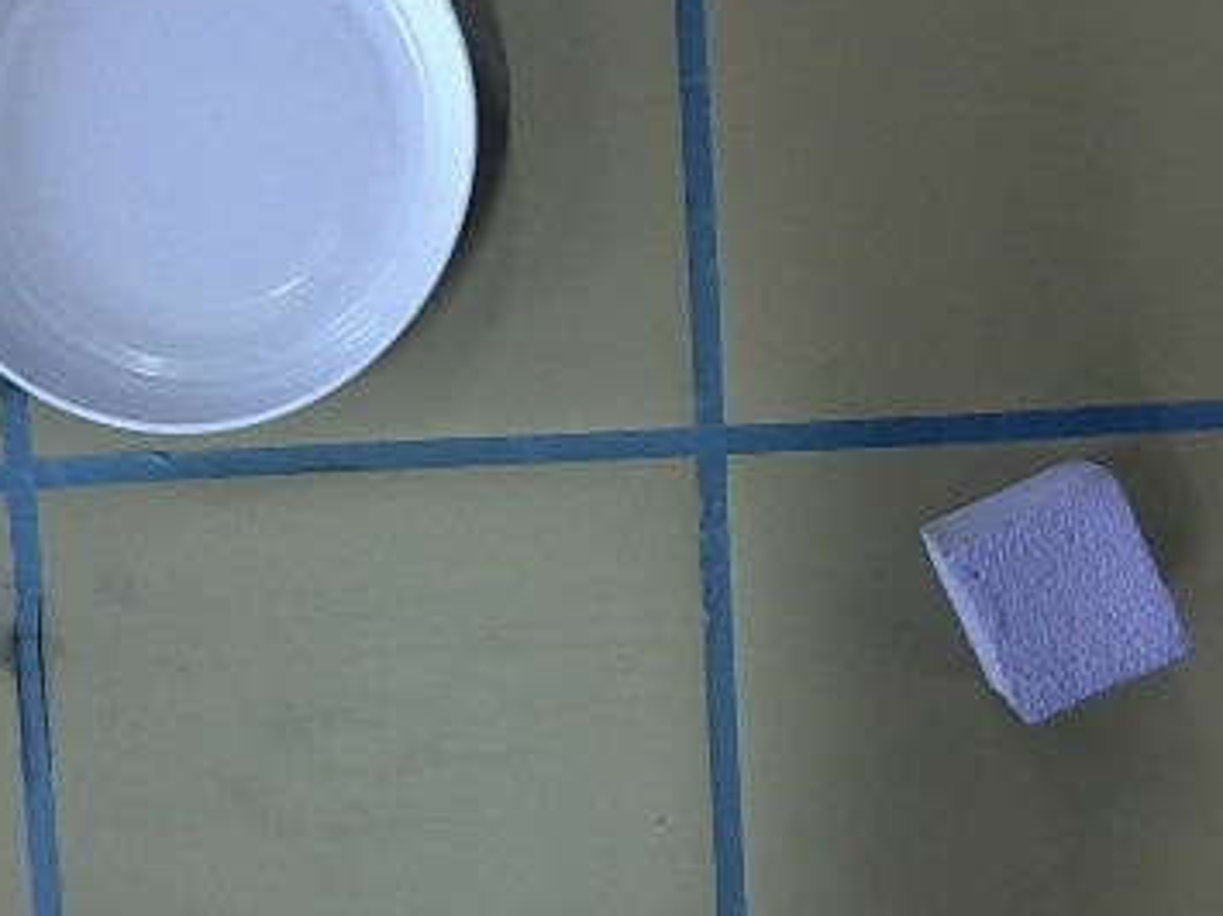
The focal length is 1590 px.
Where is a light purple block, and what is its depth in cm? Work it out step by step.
Position in the image: (1052, 583)
Endpoints: (965, 632), (1146, 548)
Span in the image = √((1146 − 965)² + (632 − 548)²) = 200 px
Actual span ≈ 5.9 cm
Depth = focal length × actual span / span in the image = 1590 × 5.9 / 200 = 46.9 cm
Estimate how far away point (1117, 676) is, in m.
0.475
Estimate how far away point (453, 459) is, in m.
0.545
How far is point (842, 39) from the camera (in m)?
0.531
